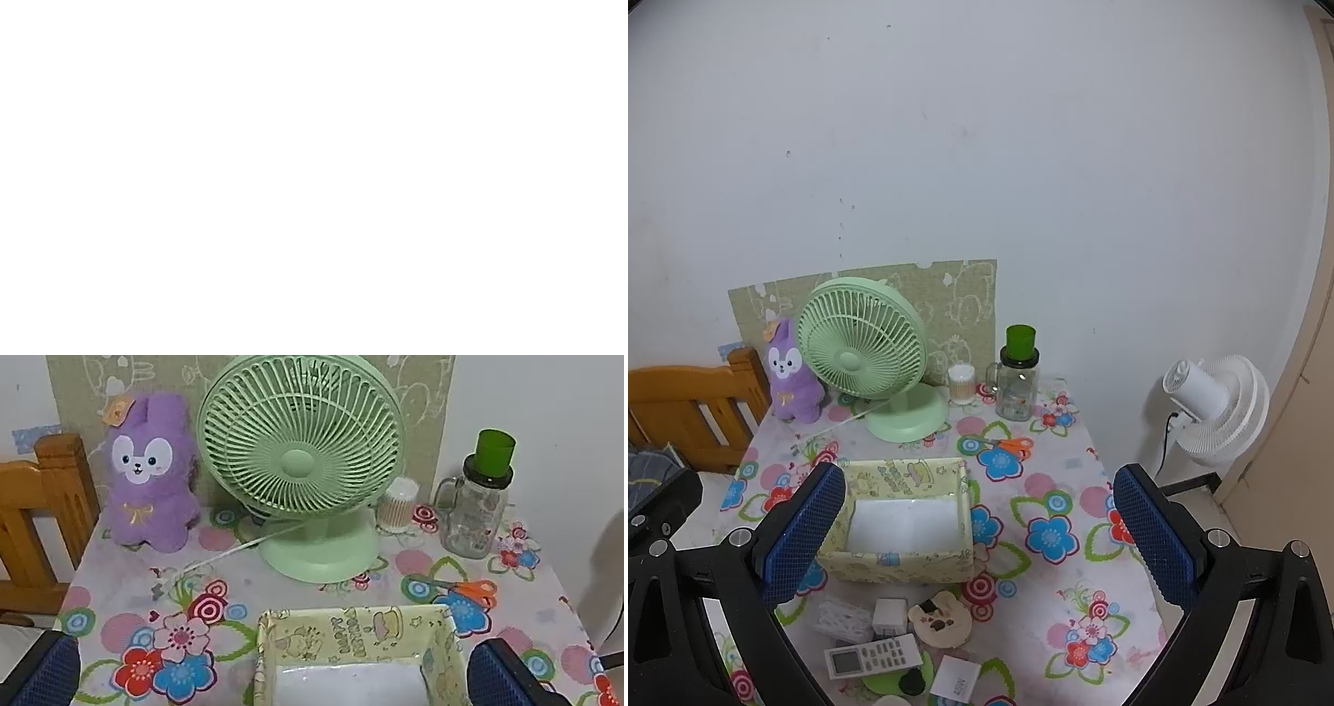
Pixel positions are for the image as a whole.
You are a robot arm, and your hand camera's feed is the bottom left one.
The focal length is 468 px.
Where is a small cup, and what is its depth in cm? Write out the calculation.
Pixel: (400, 506)
Edges: (387, 530), (407, 477)
Span in pixels = sqrt((407 - 387)**2 + (530 - 477)**2) = 57 px
Real span ~ 8.8 cm
Depth = focal length * real span / span in pixels = 468 * 8.8 / 57 = 72.3 cm
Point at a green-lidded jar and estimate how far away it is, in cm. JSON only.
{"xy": [483, 493], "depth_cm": 59.5}
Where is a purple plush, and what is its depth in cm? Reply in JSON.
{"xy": [146, 474], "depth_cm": 63.4}
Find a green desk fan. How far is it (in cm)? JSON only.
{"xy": [303, 454], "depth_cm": 46.5}
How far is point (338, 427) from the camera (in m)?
0.442
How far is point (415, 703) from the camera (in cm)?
46.6
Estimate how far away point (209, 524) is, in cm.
74.1
